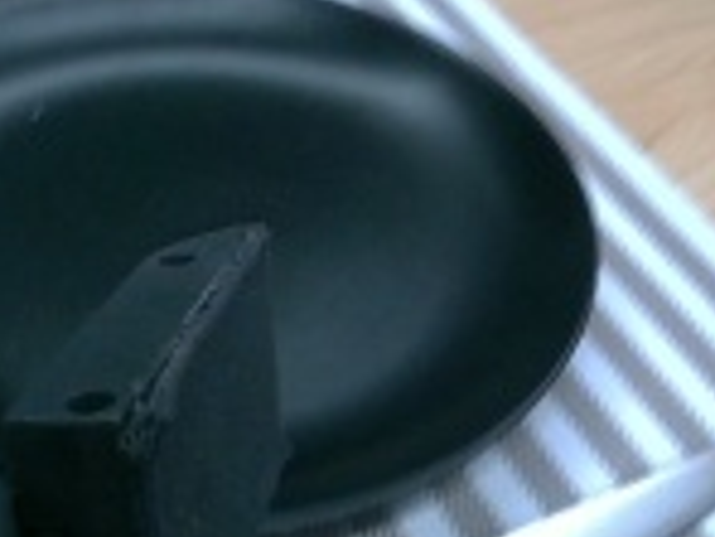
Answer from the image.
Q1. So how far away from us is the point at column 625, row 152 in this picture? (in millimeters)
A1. 362mm or so.

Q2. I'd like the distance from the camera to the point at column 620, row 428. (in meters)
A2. That's 0.273m.

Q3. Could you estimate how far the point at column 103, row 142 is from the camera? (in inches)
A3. Around 12.9in.

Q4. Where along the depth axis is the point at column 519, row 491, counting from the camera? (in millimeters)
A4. It's about 257mm away.

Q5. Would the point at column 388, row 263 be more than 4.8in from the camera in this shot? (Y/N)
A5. Y

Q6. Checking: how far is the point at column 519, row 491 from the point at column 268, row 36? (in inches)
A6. The distance is about 7.0in.

